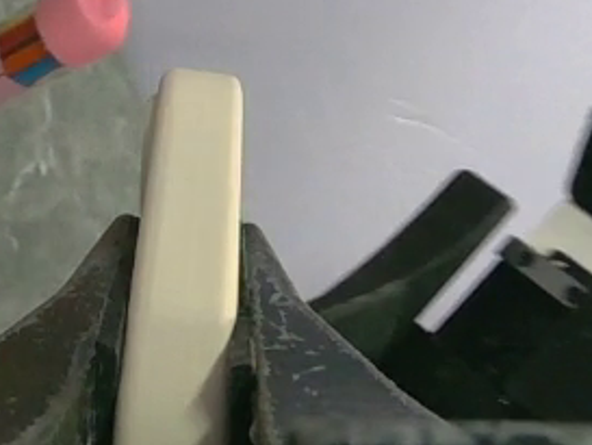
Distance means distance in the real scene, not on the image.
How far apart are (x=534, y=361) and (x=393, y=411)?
0.23 metres

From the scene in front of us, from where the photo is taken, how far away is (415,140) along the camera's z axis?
798 mm

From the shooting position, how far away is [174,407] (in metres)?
0.10

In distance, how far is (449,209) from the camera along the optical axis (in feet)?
1.03

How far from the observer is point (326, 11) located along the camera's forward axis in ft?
2.61

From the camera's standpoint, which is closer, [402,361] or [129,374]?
[129,374]

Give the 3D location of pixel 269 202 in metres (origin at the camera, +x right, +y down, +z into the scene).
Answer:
(-0.025, -0.019, 0.838)

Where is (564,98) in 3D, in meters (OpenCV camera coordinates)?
(0.216, -0.101, 0.765)

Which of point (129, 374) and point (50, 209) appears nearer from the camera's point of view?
point (129, 374)

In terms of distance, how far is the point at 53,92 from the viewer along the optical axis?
649mm

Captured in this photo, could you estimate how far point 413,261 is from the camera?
29.9 centimetres

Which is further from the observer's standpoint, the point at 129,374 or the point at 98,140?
the point at 98,140

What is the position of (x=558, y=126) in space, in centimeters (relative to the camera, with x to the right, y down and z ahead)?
(21.1, -7.9, 77.1)

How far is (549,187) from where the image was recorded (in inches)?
30.76

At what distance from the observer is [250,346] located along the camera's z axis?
9.5 centimetres

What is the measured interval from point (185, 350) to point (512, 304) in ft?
0.77

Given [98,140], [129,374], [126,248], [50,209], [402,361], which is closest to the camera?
[129,374]

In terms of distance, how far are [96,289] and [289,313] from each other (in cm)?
2.3

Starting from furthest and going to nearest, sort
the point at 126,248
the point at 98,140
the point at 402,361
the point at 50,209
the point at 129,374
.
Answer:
the point at 98,140
the point at 50,209
the point at 402,361
the point at 126,248
the point at 129,374

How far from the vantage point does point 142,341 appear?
9.9 cm

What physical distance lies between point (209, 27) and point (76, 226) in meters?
0.28

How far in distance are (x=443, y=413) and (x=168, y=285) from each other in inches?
8.18

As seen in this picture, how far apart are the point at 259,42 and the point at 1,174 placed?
0.32m
